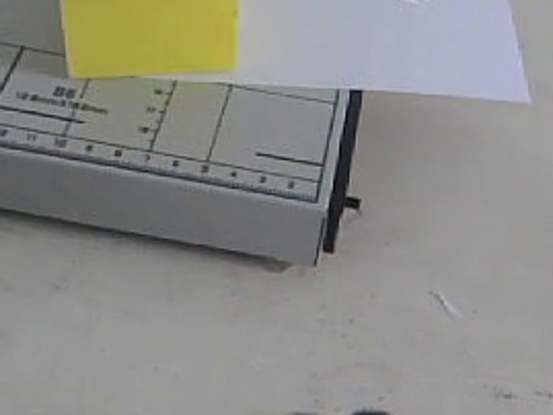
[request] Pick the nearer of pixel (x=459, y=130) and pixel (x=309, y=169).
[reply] pixel (x=309, y=169)
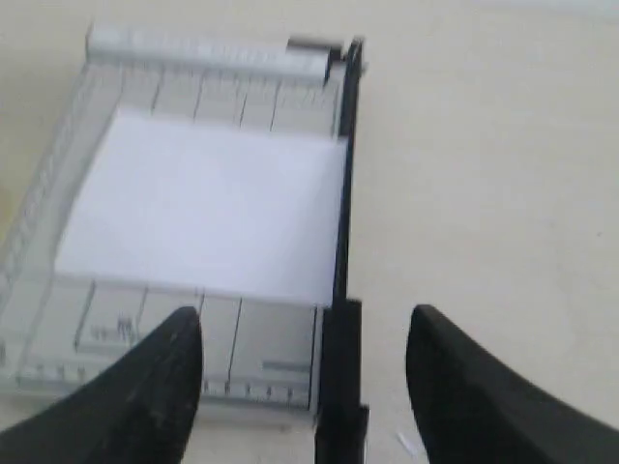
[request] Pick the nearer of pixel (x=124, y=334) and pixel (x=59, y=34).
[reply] pixel (x=124, y=334)
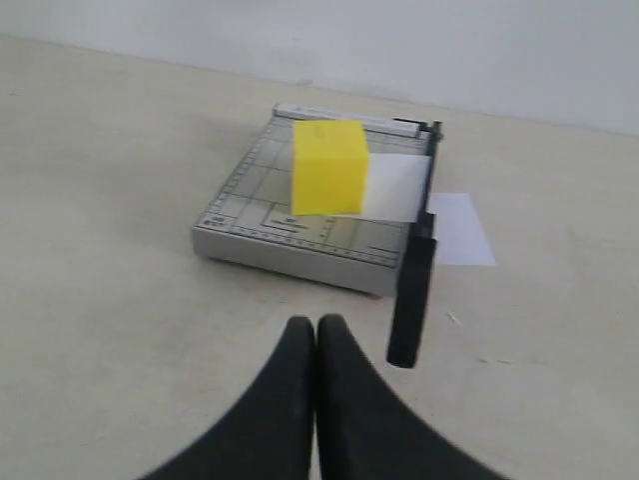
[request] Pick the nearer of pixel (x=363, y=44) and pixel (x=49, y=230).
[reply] pixel (x=49, y=230)
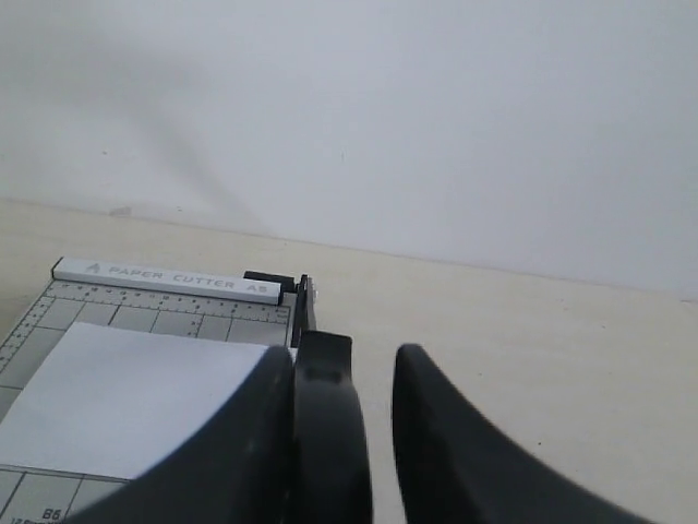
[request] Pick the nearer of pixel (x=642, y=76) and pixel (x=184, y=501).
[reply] pixel (x=184, y=501)
